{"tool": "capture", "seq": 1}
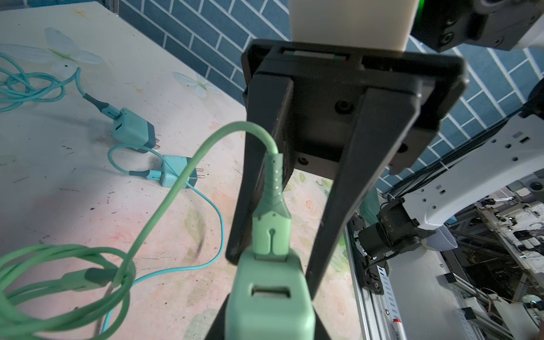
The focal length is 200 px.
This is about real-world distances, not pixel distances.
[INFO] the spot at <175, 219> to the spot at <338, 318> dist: 307 millimetres
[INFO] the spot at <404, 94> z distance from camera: 78 millimetres
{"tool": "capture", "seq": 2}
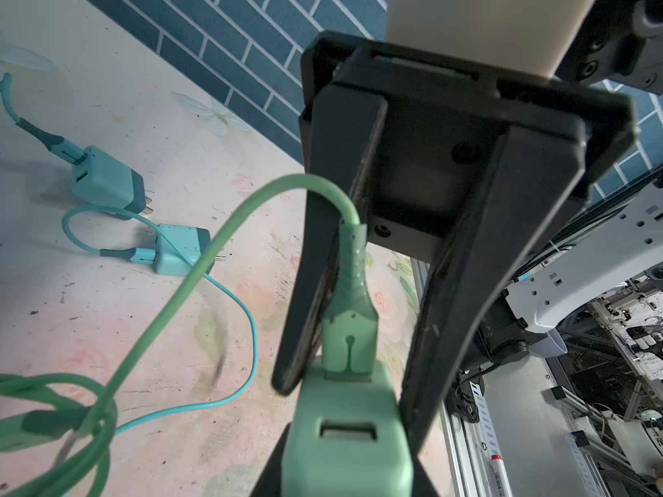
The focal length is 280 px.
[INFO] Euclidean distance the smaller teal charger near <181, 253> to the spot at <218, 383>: 110 millimetres
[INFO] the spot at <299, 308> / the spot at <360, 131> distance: 49 millimetres
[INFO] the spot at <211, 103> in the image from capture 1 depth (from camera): 473 millimetres
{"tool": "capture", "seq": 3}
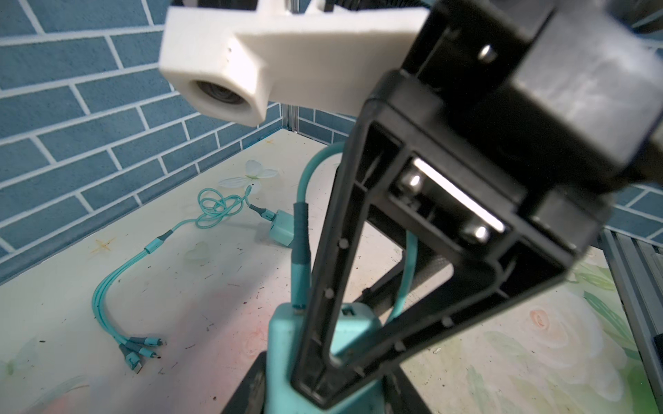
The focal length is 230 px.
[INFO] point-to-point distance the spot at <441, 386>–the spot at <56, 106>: 550 millimetres
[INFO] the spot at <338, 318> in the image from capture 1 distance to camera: 317 millimetres
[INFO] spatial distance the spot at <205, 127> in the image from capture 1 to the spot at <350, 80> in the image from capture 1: 367 millimetres
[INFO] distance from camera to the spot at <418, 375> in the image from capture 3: 256 millimetres
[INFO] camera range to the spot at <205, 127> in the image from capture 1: 408 millimetres
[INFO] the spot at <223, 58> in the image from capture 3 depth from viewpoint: 70 millimetres
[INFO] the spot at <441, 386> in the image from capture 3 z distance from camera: 251 millimetres
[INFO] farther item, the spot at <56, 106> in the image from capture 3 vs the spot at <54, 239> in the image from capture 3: the spot at <54, 239> in the image from capture 3
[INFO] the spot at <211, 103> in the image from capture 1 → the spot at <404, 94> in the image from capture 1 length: 457 millimetres
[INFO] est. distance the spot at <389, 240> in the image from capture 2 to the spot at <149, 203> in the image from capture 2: 283 millimetres
